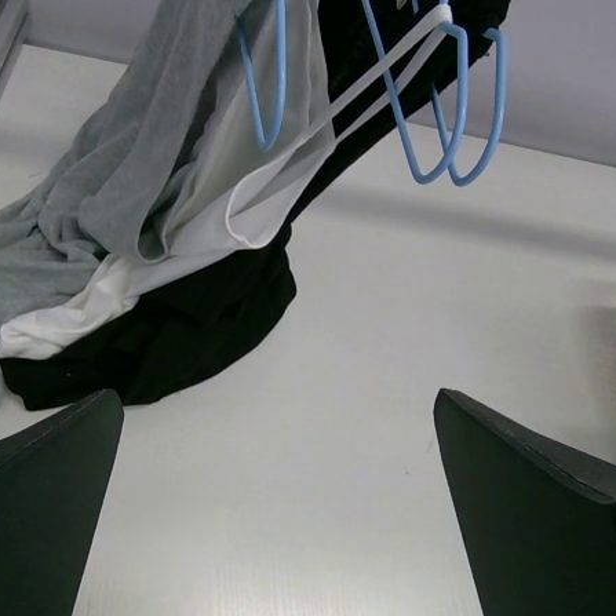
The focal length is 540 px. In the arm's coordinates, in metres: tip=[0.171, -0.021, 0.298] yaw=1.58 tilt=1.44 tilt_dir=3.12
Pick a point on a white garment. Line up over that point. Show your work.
White garment: pixel (113, 296)
Going straight down, the gripper lands at: (191, 568)
Offset right in the picture ≈ -0.083 m
Offset up in the picture ≈ 0.197 m
Picture right, in the arm's axes = (cos(yaw), sin(yaw)) = (cos(1.58), sin(1.58)) = (-0.009, 1.000)
Picture up, in the arm's axes = (-sin(yaw), cos(yaw)) = (-1.000, -0.009)
Move = offset right × picture right + offset up × picture up = -0.083 × (-0.009, 1.000) + 0.197 × (-1.000, -0.009) = (-0.196, -0.085) m
Goal = tip + move = (0.171, -0.021) + (-0.196, -0.085) = (-0.025, -0.106) m
Distance to move = √((-0.196)² + (-0.085)²) = 0.214 m
Lined up before the move (within 0.02 m)? 0.214 ≥ 0.02, so no
